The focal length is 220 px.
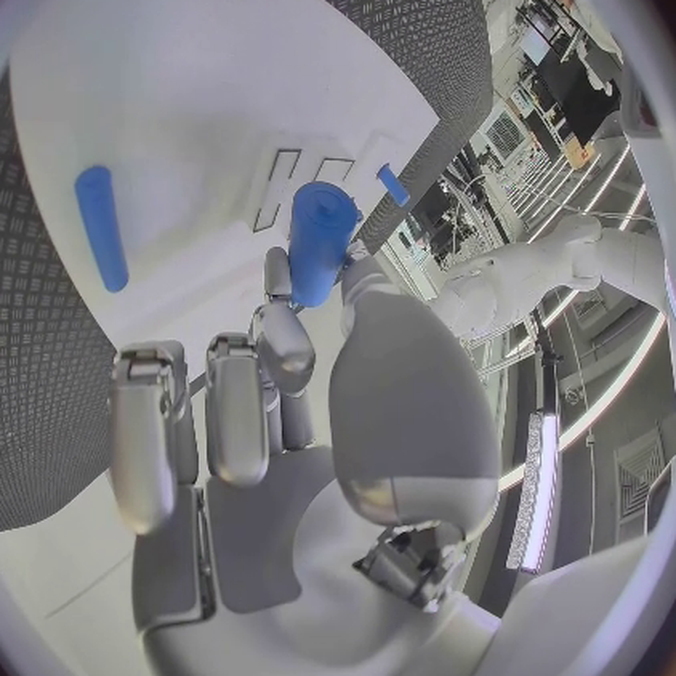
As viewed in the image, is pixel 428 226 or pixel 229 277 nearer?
pixel 229 277

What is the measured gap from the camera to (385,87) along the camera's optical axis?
4.79 inches

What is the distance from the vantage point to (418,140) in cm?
24.3

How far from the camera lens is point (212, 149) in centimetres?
7.7

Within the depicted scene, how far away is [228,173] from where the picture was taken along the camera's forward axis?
0.10 meters

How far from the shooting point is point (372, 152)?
0.620 ft

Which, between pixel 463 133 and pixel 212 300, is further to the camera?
pixel 463 133

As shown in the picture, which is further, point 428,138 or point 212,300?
point 428,138

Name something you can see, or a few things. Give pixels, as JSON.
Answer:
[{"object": "board", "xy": [180, 98]}, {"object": "loose blue peg", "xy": [100, 226]}]

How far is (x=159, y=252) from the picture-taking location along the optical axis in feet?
0.31

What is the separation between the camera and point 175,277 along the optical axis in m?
0.12

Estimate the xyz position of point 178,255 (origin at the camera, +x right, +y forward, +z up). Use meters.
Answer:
(-0.102, 0.110, 0.042)

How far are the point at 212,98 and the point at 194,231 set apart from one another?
0.224 ft

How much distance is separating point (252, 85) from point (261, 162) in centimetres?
4.2

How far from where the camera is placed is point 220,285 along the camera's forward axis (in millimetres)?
177

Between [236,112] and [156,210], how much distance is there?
5.6cm

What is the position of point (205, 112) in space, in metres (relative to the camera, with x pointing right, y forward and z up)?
(-0.055, 0.061, 0.078)

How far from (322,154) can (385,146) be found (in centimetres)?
11.7
